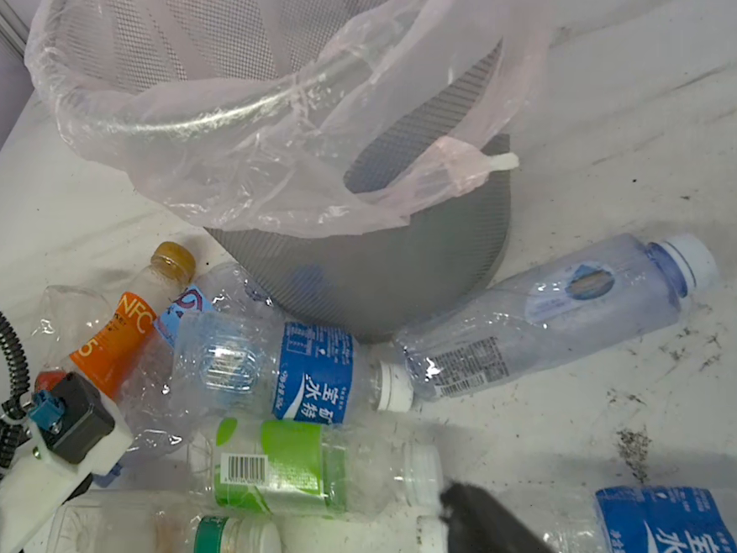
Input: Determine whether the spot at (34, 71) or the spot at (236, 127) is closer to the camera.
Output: the spot at (236, 127)
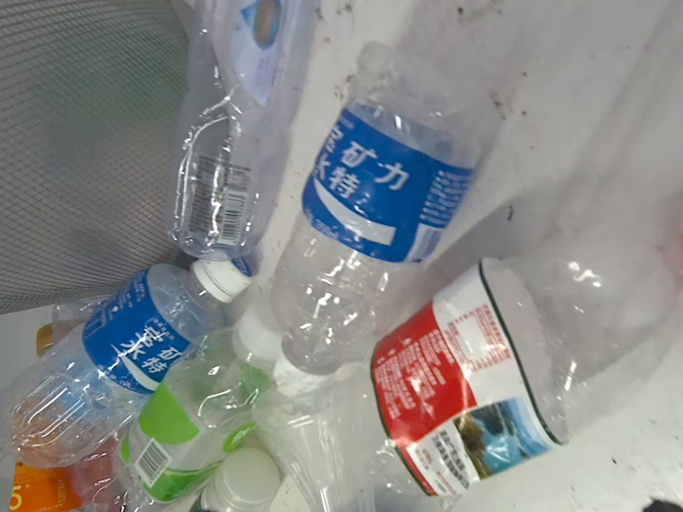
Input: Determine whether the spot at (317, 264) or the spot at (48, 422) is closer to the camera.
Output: the spot at (317, 264)
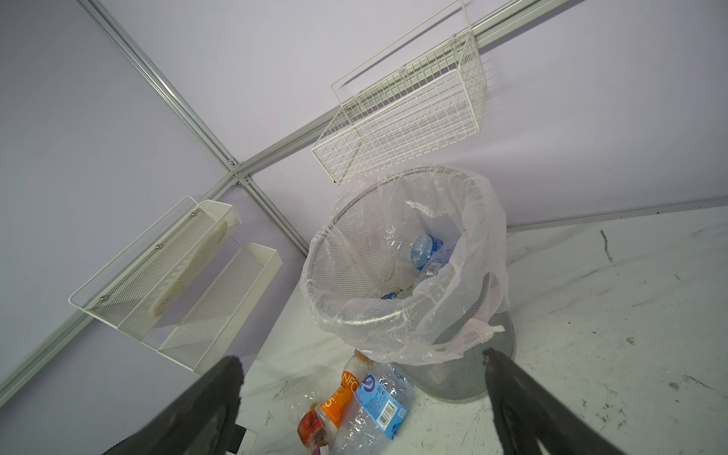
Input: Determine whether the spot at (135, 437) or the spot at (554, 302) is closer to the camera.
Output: the spot at (135, 437)
